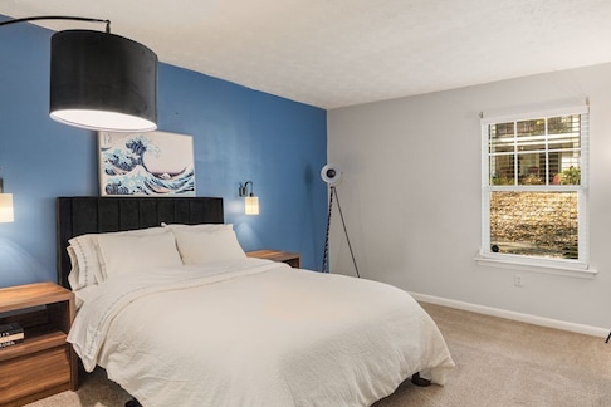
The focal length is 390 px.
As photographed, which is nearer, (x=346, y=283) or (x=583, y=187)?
(x=346, y=283)

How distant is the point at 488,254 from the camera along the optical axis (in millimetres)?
4357

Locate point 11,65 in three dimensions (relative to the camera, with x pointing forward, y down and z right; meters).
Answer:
(2.55, -0.97, -2.07)

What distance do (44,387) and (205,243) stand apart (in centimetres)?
147

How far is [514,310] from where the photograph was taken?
13.8 feet

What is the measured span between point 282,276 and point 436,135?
2722 millimetres

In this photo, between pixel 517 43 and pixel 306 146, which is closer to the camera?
pixel 517 43

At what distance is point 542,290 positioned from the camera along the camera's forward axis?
4.05m

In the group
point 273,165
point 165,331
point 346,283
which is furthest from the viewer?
point 273,165

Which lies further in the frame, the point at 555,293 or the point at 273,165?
the point at 273,165

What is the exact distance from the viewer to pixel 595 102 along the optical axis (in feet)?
12.1

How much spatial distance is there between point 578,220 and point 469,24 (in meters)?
2.35

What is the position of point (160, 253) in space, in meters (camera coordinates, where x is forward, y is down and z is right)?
(2.97, 0.39, -1.14)

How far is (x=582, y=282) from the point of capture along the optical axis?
3.84m

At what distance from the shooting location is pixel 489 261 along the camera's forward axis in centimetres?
432

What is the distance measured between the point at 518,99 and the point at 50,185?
14.3ft

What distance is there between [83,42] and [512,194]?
422 centimetres

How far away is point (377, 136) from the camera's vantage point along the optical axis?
198 inches

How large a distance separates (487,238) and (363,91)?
2.13 metres

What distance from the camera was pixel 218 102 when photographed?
4015mm

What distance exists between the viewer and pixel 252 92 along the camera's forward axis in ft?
14.5

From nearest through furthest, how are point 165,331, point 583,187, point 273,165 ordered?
point 165,331 → point 583,187 → point 273,165

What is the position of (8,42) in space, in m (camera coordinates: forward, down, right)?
(2.52, -1.13, -2.08)
